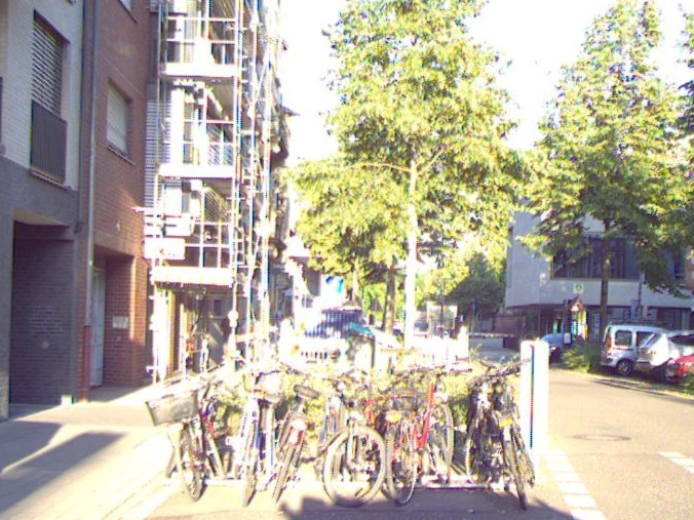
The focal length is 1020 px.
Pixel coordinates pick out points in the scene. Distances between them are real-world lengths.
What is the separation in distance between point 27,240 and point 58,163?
154cm

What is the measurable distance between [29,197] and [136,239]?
657 cm

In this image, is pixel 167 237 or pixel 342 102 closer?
pixel 342 102

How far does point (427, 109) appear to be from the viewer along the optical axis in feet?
43.4

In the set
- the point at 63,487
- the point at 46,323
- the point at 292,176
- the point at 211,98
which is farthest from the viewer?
the point at 211,98

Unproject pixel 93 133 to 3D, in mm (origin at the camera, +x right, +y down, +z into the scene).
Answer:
(-4294, -2045, 17388)

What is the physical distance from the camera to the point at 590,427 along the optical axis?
14.7 m

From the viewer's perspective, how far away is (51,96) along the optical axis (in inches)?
626

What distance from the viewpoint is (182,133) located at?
1020 inches

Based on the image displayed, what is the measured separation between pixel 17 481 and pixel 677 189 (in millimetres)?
35017

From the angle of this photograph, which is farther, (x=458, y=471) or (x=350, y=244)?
(x=350, y=244)

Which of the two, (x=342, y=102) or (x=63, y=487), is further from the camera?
(x=342, y=102)

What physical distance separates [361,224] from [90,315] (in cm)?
681

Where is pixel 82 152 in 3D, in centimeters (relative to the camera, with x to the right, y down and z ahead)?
(-430, -167, 1661)

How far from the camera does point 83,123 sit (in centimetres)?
1667

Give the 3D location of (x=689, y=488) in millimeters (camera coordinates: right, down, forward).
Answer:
(3043, 1961, 8983)

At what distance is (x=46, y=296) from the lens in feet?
54.6

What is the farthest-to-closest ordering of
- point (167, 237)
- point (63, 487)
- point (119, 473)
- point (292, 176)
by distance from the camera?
1. point (167, 237)
2. point (292, 176)
3. point (119, 473)
4. point (63, 487)

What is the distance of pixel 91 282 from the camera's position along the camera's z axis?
1761 centimetres

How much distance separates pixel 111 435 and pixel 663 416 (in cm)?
905

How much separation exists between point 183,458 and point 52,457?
244cm

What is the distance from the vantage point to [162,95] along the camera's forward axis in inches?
855

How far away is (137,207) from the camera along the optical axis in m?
20.8
